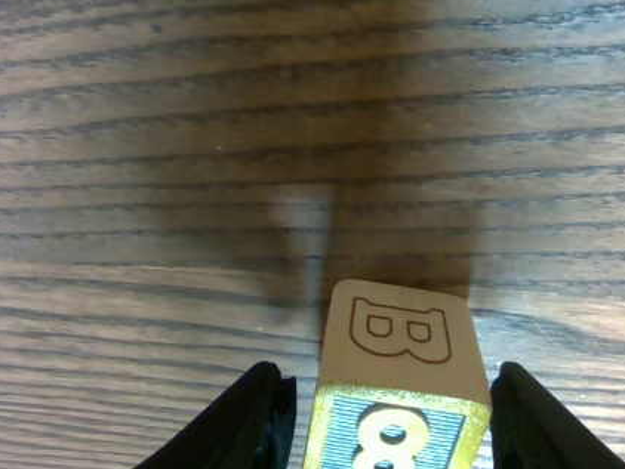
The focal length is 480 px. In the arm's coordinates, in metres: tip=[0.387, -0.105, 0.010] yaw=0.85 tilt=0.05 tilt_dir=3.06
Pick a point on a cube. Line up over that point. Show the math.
Cube: at (402, 389)
Spot straight below the gripper: (371, 389)
Error right in the picture ≈ 0.006 m
Error up in the picture ≈ 0.013 m
Picture right, in the arm's axes = (cos(yaw), sin(yaw)) = (cos(0.85), sin(0.85)) = (0.660, 0.751)
Picture up, in the arm's axes = (-sin(yaw), cos(yaw)) = (-0.751, 0.660)
Move = error right × picture right + error up × picture up = 0.006 × (0.660, 0.751) + 0.013 × (-0.751, 0.660) = (-0.006, 0.013) m
New position = tip + move = (0.387, -0.105) + (-0.006, 0.013) = (0.381, -0.092) m
Distance to move = √((-0.006)² + 0.013²) = 0.014 m
Already lined up (within 0.02 m)? 0.014 < 0.02, so yes
